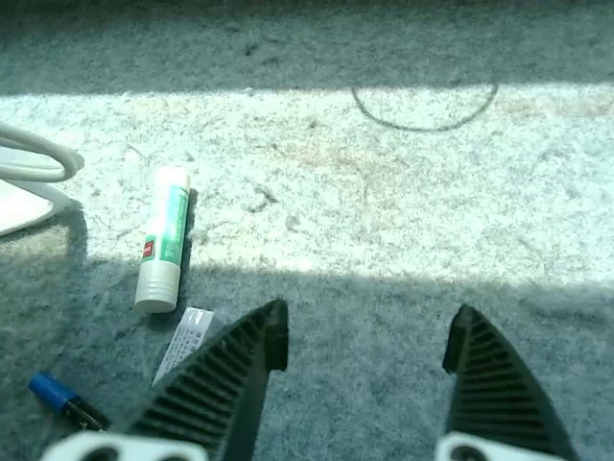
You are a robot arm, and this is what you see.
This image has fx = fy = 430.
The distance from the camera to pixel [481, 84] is 27.1 cm.
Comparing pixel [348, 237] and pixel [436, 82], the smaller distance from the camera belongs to pixel [348, 237].
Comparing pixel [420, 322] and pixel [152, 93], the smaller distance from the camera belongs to pixel [420, 322].
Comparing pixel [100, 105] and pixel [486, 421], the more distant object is pixel [100, 105].
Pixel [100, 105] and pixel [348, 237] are 21.8 cm apart.
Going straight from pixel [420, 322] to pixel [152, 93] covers 24.7 cm.
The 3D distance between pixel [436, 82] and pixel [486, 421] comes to 23.7 cm.
